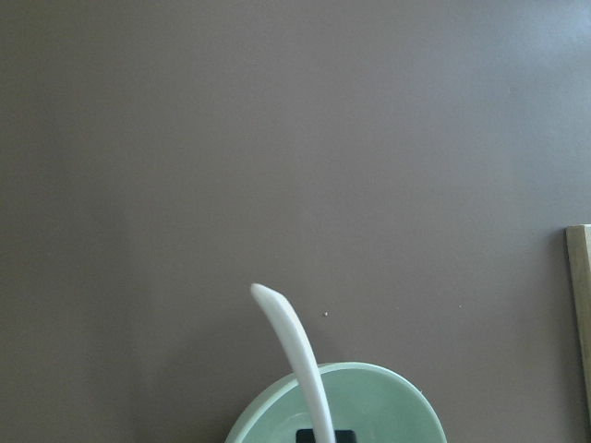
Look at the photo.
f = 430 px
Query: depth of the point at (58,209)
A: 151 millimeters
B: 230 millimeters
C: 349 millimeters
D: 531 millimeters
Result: B
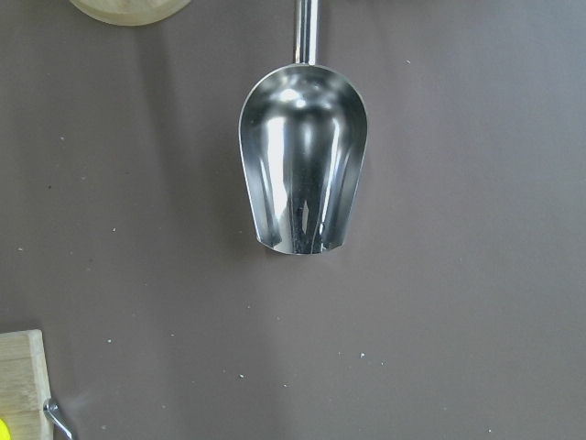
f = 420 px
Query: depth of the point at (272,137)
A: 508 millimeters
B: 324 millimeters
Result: B
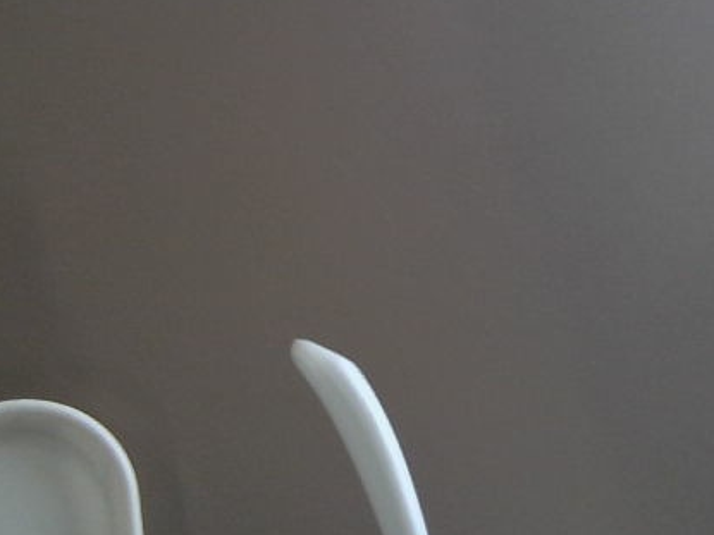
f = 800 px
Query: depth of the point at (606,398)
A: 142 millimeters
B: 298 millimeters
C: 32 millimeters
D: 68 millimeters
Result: B
